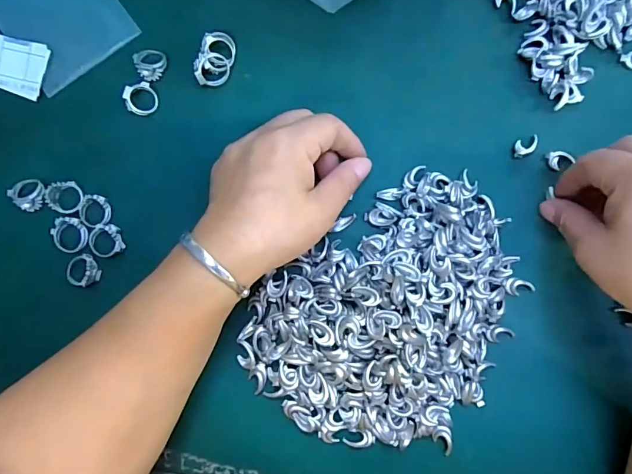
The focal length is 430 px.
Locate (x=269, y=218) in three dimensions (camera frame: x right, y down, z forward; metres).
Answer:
(-0.025, -0.009, 0.233)

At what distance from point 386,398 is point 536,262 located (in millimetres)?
135

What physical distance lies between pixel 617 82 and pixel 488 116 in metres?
0.092

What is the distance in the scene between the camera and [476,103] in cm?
30.1

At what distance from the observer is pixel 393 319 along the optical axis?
0.833 ft

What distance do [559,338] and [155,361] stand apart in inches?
10.01

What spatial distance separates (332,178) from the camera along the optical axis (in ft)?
0.856

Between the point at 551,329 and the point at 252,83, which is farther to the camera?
the point at 252,83

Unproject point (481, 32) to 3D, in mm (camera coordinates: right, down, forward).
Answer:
(118, -145, 308)

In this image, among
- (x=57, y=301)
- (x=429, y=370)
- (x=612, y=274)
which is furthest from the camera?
(x=57, y=301)

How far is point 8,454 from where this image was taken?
0.727 feet

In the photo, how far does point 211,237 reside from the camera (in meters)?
0.234

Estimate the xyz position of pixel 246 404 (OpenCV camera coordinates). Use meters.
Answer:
(-0.046, 0.111, 0.278)

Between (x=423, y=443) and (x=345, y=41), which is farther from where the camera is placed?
(x=345, y=41)

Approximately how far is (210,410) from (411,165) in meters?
0.215

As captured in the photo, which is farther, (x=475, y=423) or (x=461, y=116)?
(x=461, y=116)

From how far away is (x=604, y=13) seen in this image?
0.951 feet

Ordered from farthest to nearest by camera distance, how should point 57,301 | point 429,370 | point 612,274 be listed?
point 57,301, point 429,370, point 612,274

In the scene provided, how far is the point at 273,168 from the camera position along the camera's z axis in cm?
23.3

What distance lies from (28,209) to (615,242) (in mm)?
361

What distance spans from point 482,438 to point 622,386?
0.097m

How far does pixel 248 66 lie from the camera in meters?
0.311

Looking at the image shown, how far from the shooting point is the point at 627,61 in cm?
29.5
